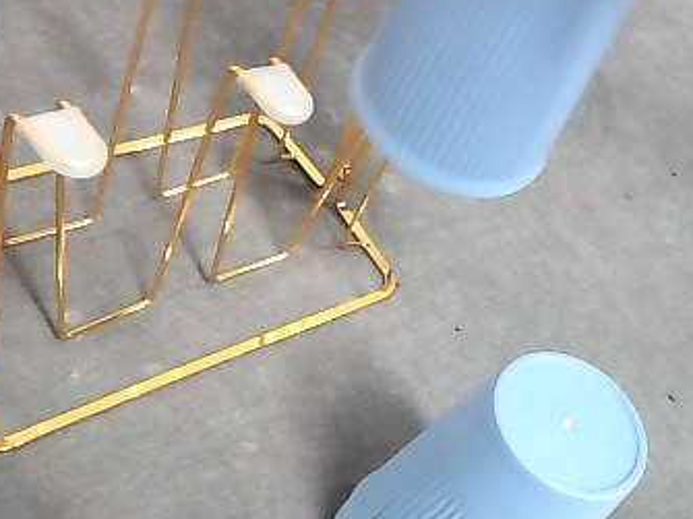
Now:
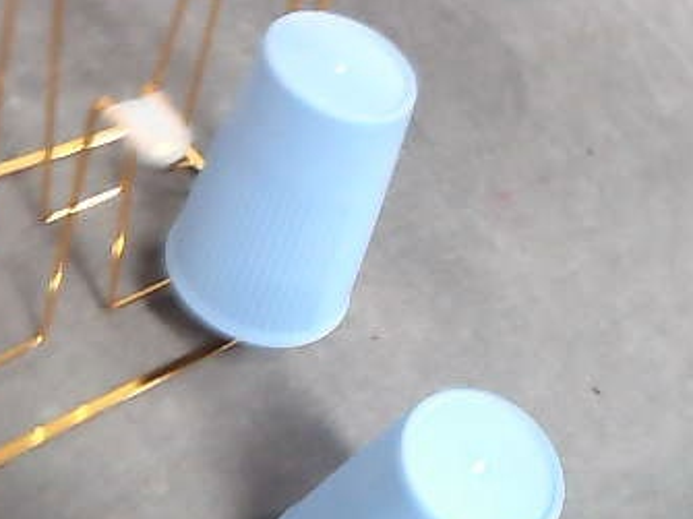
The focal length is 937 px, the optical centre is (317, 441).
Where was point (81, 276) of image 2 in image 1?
[187, 250]
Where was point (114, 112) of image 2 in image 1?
[245, 78]
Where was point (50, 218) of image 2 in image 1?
[164, 194]
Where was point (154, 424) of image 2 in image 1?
[247, 388]
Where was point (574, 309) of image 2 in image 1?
[651, 318]
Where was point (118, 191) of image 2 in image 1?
[227, 175]
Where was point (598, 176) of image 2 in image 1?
[681, 197]
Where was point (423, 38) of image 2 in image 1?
hidden
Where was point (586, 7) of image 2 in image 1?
[676, 40]
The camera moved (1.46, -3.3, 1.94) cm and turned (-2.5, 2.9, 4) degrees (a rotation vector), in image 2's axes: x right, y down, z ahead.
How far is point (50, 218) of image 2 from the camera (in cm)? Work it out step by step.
Match in image 1: (164, 194)
Lens distortion: small
Without the rotation = (164, 194) rotated by (2.5, -2.9, -4) degrees = (94, 160)
Parallax in y = 160 - 218 = -58 px
Pixels from centre = 160 - 441 = -281 px
Depth = (focal length * move down - pixels from centre * move ahead) / parallax = (937 * (-3.3) - (-281) * 1.94) / (-58) = (-3092.1 - (-545.14)) / (-58) = -2546.96 / (-58) = 43.9 cm
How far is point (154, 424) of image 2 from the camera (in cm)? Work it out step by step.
Match in image 1: (247, 388)
Lens distortion: small
Without the rotation = (247, 388) rotated by (2.5, -2.9, -4) degrees = (194, 353)
Parallax in y = 353 - 424 = -71 px
Pixels from centre = 353 - 441 = -88 px
Depth = (focal length * move down - pixels from centre * move ahead) / parallax = (937 * (-3.3) - (-88) * 1.94) / (-71) = (-3092.1 - (-170.72)) / (-71) = -2921.38 / (-71) = 41.1 cm
